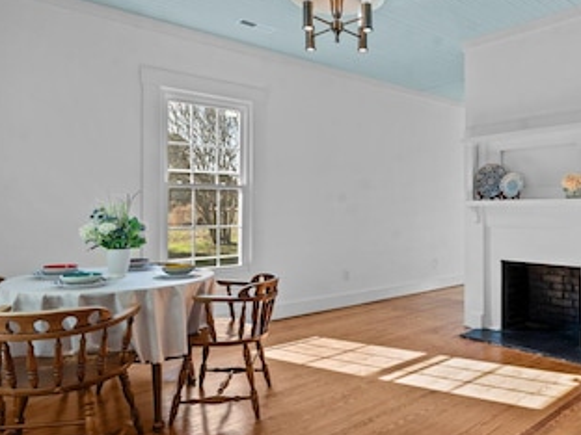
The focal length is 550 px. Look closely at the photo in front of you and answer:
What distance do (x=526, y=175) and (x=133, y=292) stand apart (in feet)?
11.7

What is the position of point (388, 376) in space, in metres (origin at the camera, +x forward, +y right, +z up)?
(3.97, 0.73, -1.16)

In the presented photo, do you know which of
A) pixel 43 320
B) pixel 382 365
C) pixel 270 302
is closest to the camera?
pixel 43 320

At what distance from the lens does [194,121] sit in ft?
18.7

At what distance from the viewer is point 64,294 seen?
9.99 ft

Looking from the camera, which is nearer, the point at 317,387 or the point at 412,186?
the point at 317,387

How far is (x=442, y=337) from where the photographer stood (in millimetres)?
5019

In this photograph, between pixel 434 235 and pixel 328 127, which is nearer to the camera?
pixel 328 127

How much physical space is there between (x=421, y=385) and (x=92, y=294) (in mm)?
2145

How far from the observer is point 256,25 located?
5287mm

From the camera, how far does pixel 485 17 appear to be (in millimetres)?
4666

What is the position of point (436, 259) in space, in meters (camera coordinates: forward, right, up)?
(8.02, 2.22, -0.63)

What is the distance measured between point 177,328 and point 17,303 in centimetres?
79

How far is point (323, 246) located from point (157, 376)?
3638mm

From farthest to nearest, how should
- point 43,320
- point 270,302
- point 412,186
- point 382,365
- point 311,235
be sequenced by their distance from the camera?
point 412,186 > point 311,235 > point 382,365 > point 270,302 > point 43,320

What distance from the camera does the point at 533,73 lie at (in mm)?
4700

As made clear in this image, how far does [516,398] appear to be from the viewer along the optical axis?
332 cm

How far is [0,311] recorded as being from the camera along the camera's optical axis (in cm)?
293

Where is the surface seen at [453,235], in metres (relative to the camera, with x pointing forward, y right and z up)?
(8.30, 2.57, -0.28)

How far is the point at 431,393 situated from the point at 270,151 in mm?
3402

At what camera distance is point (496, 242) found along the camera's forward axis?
5036 millimetres

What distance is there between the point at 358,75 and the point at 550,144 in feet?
9.71

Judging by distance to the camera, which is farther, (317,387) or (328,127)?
(328,127)
